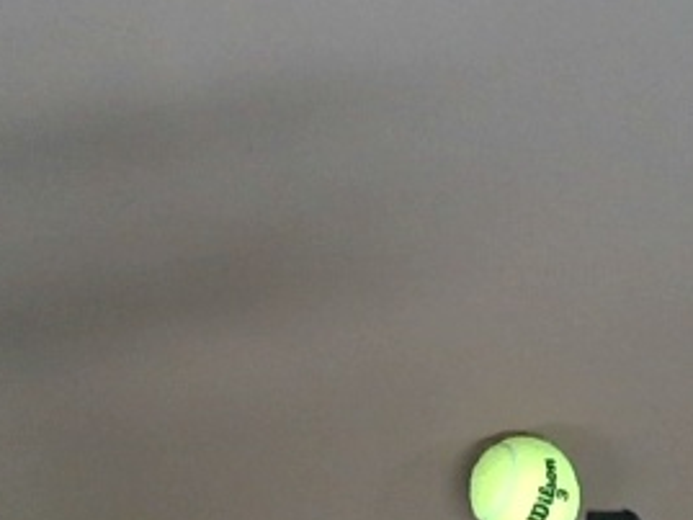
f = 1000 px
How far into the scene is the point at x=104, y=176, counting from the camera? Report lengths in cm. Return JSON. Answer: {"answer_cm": 62.2}
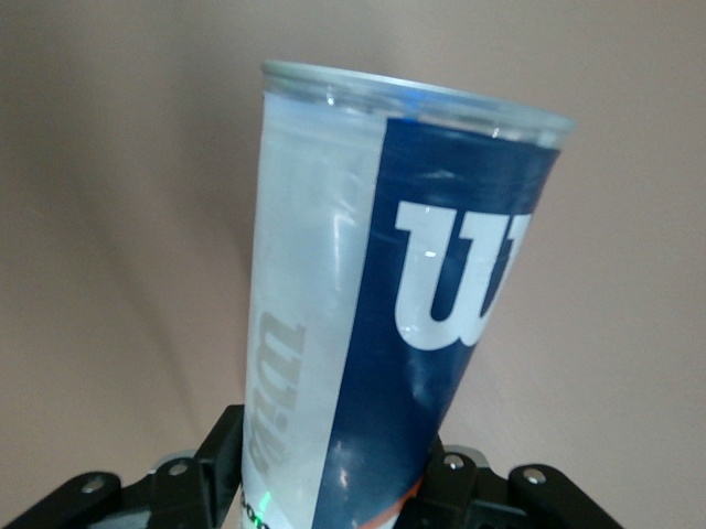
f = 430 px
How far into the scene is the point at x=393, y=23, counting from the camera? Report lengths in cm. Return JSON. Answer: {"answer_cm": 24.5}
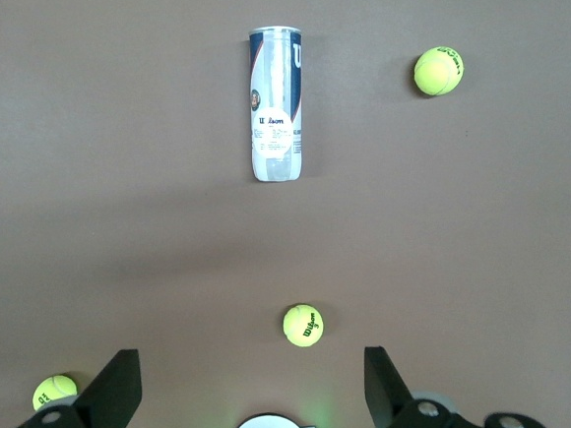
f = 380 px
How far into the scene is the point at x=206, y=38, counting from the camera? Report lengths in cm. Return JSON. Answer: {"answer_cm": 57.2}
